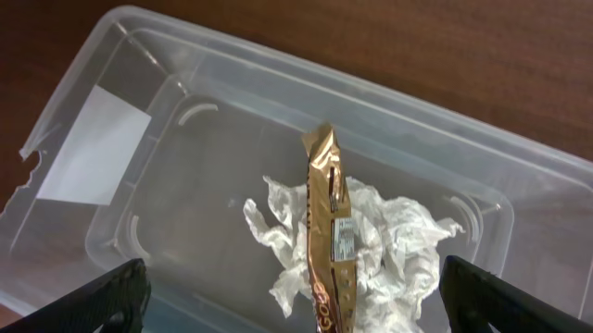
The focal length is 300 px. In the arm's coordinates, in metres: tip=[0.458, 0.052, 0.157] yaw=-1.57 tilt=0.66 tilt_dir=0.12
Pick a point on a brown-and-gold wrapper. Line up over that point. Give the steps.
Brown-and-gold wrapper: pixel (329, 232)
Where the gripper would land: (309, 249)
Error right in the image ≈ 0.014 m
Error up in the image ≈ 0.012 m
Image right, in the arm's axes = (cos(yaw), sin(yaw)) = (cos(-1.57), sin(-1.57)) = (0.001, -1.000)
Image up, in the arm's axes = (-sin(yaw), cos(yaw)) = (1.000, 0.001)
Move = error right * image right + error up * image up = 0.014 * (0.001, -1.000) + 0.012 * (1.000, 0.001) = (0.012, -0.014) m
Target = tip + move = (0.458, 0.052) + (0.012, -0.014) = (0.470, 0.038) m
Distance to move = sqrt(0.012^2 + (-0.014)^2) = 0.018 m
Lined up before the move (within 0.02 m)? 0.018 < 0.02, so yes
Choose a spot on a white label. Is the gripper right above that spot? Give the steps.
White label: pixel (94, 149)
Where the gripper would land: (309, 249)
Error right in the image ≈ -0.155 m
Error up in the image ≈ 0.069 m
Image right, in the arm's axes = (cos(yaw), sin(yaw)) = (cos(-1.57), sin(-1.57)) = (0.001, -1.000)
Image up, in the arm's axes = (-sin(yaw), cos(yaw)) = (1.000, 0.001)
Move = error right * image right + error up * image up = -0.155 * (0.001, -1.000) + 0.069 * (1.000, 0.001) = (0.069, 0.155) m
Target = tip + move = (0.458, 0.052) + (0.069, 0.155) = (0.527, 0.207) m
Distance to move = sqrt(0.069^2 + 0.155^2) = 0.170 m
Lined up (within 0.02 m)? 0.170 >= 0.02, so no
